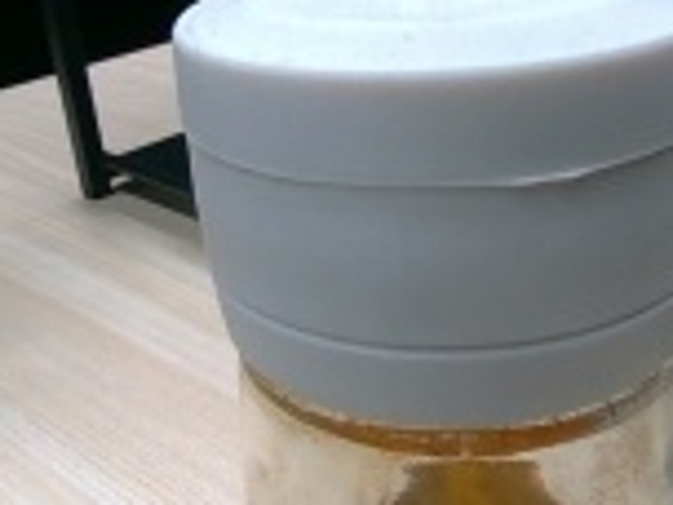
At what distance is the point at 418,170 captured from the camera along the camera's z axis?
0.258 ft

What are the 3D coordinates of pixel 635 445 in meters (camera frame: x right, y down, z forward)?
(0.031, 0.020, 0.099)

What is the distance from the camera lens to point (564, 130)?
0.08 m

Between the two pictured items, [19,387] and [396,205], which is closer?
[396,205]

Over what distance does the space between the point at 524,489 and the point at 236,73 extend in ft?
0.16

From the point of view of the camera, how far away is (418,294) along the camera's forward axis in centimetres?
8.4

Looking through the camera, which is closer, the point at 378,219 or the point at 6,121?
the point at 378,219

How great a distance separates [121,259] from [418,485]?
11.31 inches

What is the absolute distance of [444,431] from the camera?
0.09m

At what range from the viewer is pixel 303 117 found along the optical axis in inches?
3.16

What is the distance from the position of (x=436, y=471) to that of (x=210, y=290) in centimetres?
25.2

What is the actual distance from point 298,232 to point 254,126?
10 millimetres

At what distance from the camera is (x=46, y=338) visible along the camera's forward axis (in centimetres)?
31.9

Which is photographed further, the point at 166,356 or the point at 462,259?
the point at 166,356

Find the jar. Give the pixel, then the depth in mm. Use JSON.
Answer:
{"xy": [453, 365], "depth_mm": 87}

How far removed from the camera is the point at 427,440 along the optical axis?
0.09m

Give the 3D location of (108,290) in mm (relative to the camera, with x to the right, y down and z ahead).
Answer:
(-82, 13, 348)

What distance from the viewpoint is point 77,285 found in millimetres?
352
